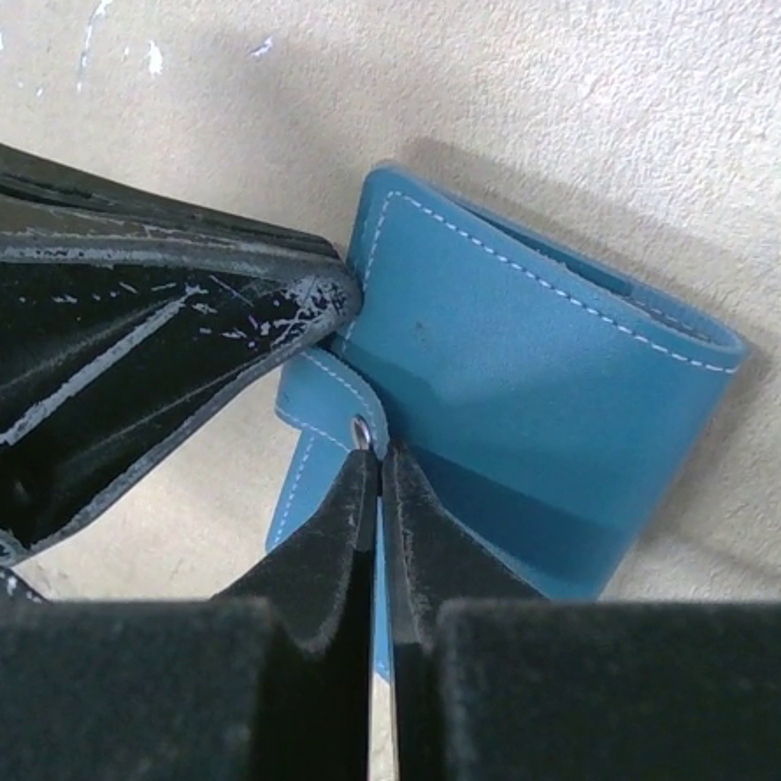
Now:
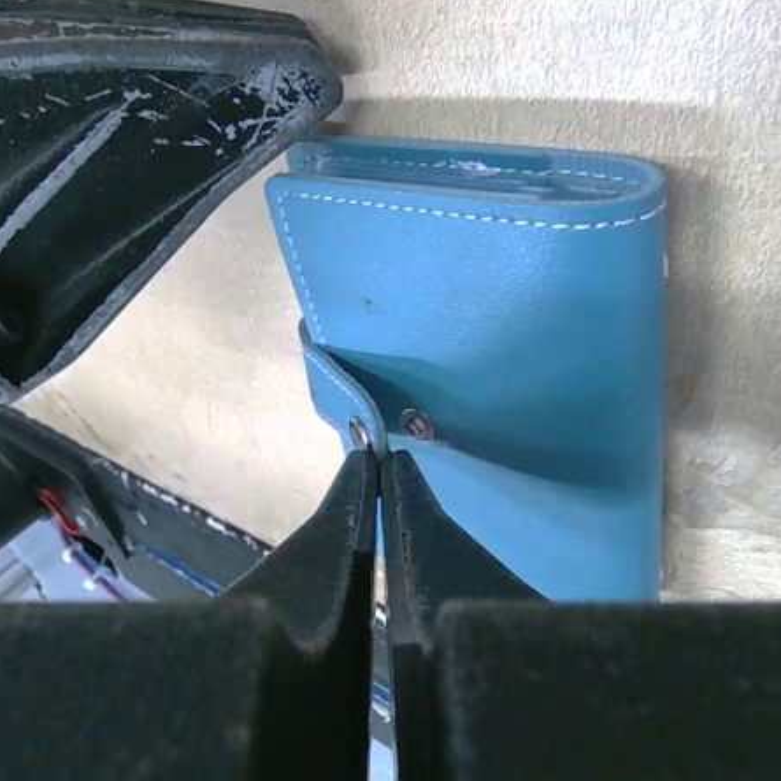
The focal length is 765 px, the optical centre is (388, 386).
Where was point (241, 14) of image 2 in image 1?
moved
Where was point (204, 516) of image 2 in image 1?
hidden
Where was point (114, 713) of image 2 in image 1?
on the gripper
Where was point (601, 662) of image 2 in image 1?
on the gripper
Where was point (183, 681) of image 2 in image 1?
on the gripper
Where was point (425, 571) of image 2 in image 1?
on the gripper
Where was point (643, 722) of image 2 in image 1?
on the gripper
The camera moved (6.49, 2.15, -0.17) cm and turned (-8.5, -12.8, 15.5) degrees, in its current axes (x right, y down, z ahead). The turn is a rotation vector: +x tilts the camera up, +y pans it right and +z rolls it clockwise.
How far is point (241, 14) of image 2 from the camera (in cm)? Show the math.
In image 1: it moved, so can't triangulate
Estimated depth ≈ 12.5 cm
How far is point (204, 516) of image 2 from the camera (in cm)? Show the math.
In image 1: hidden, so can't triangulate
Estimated depth ≈ 34.2 cm
